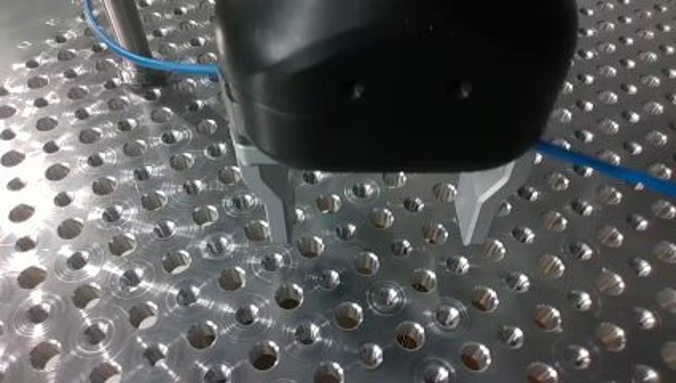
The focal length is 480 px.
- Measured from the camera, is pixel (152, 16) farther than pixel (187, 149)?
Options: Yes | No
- Yes
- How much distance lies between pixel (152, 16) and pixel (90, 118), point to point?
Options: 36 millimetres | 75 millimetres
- 75 millimetres
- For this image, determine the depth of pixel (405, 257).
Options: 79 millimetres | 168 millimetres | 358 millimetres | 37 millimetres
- 168 millimetres
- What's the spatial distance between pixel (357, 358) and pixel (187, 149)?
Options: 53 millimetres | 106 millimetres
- 106 millimetres
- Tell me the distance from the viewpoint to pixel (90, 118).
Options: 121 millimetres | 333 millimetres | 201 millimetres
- 201 millimetres
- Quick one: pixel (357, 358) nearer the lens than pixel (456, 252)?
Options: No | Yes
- Yes
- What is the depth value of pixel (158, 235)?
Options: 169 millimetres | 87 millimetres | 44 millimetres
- 169 millimetres
